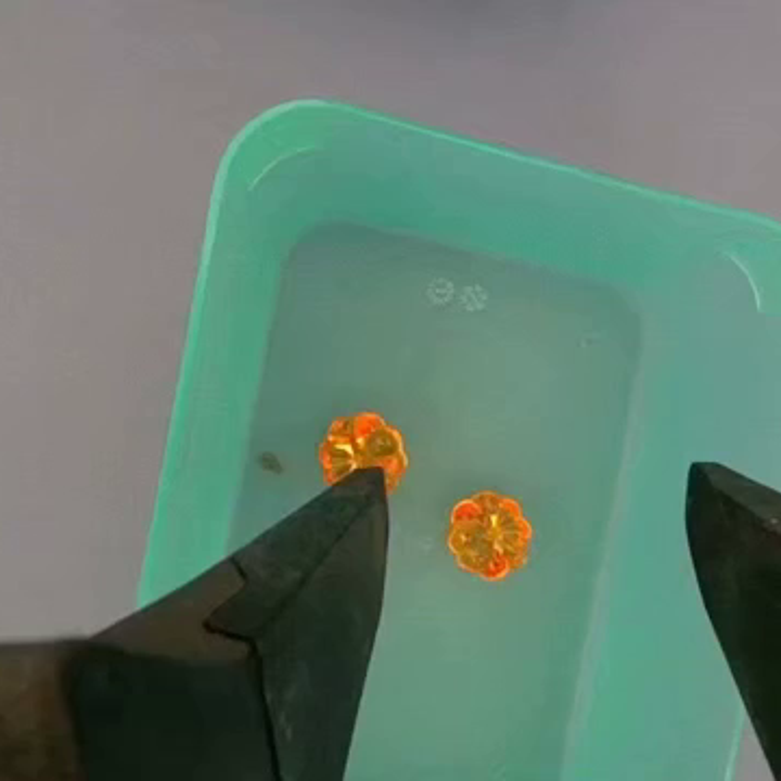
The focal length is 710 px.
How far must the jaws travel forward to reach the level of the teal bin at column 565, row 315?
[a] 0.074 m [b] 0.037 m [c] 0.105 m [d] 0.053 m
c

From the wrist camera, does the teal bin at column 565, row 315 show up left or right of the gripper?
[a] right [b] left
a

